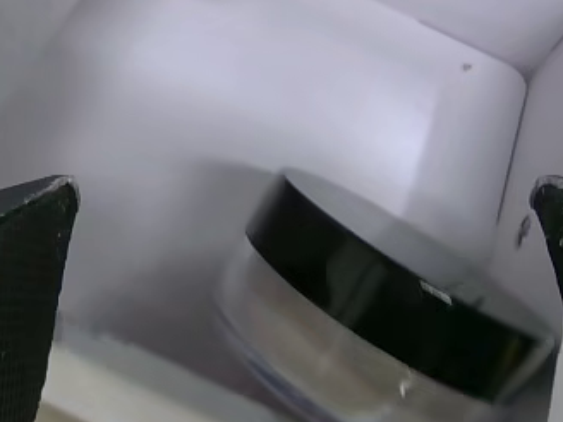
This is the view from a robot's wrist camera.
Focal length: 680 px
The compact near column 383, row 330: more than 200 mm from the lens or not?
no
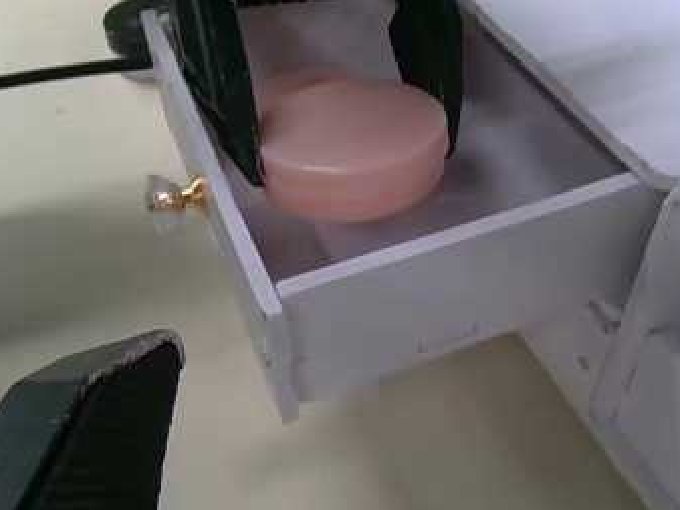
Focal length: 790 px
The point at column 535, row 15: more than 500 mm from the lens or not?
no
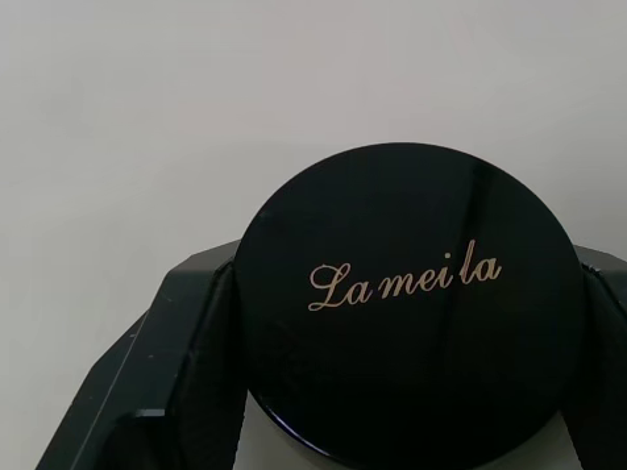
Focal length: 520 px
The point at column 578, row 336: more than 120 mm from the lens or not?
no
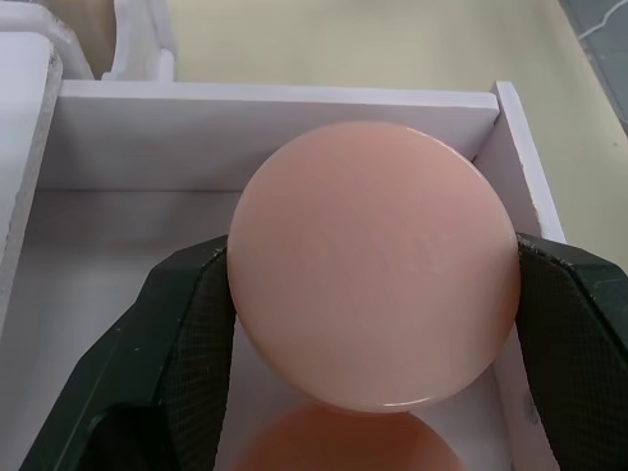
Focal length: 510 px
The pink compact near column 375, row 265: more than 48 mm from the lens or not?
yes
